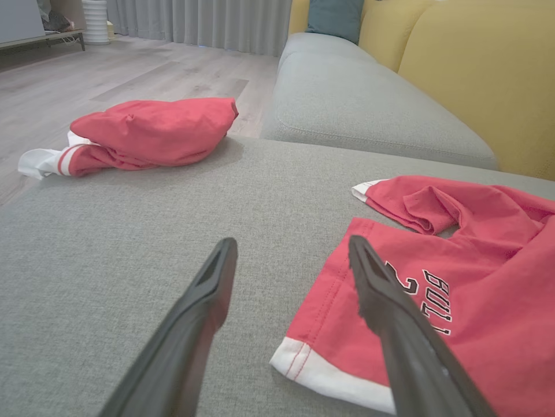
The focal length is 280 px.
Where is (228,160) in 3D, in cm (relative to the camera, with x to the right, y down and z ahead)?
(-6.2, -6.0, 36.3)

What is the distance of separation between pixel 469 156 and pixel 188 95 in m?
1.652

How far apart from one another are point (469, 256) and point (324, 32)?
2674 millimetres

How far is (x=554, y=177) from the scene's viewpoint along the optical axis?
0.573 m

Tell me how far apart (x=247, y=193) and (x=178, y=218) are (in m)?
0.074

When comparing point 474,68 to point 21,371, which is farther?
point 474,68

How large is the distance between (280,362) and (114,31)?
4004 mm

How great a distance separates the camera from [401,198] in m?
0.296

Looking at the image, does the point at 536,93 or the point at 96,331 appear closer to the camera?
the point at 96,331

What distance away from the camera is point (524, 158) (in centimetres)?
61.6

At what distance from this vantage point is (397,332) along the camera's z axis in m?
0.067

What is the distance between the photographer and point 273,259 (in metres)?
0.229

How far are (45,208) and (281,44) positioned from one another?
3.673 m

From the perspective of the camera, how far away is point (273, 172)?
344 mm

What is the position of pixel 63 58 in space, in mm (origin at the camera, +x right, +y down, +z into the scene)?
(-1644, -1152, 2223)

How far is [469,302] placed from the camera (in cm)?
19.5

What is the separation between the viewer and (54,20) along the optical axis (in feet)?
7.328

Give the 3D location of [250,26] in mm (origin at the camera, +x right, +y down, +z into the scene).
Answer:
(-306, -2091, 3312)

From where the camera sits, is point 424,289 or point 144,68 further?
point 144,68

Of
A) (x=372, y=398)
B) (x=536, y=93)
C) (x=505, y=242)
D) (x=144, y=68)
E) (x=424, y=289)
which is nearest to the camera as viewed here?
(x=372, y=398)

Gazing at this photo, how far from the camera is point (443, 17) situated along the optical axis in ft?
3.584

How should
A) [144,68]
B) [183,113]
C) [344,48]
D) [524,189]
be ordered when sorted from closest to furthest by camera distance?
[183,113], [524,189], [344,48], [144,68]

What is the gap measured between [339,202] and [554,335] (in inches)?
7.77
